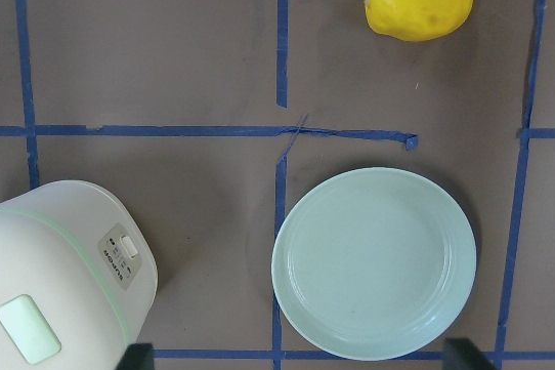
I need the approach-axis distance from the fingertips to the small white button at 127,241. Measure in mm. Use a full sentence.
Looking down the gripper's axis, the fingertips are behind the small white button at 127,241 by 244 mm.

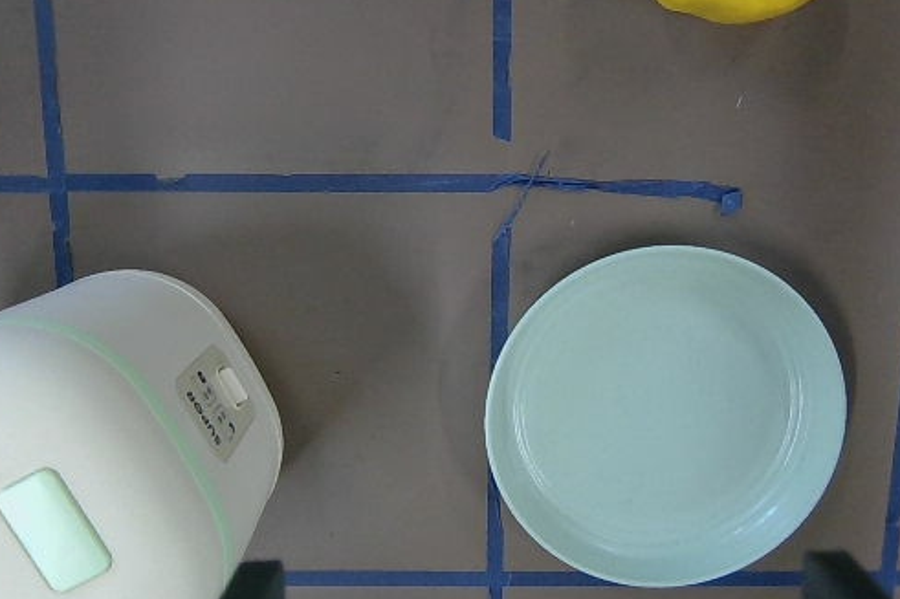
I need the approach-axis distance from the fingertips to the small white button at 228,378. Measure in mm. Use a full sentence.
Looking down the gripper's axis, the fingertips are behind the small white button at 228,378 by 248 mm.

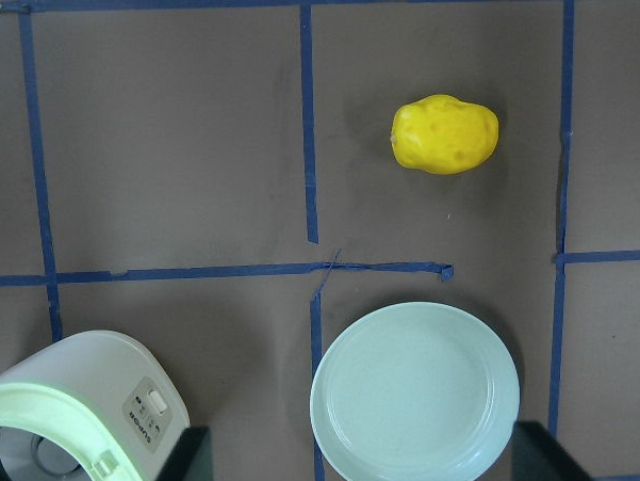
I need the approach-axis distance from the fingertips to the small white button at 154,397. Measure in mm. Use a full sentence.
Looking down the gripper's axis, the fingertips are behind the small white button at 154,397 by 235 mm.

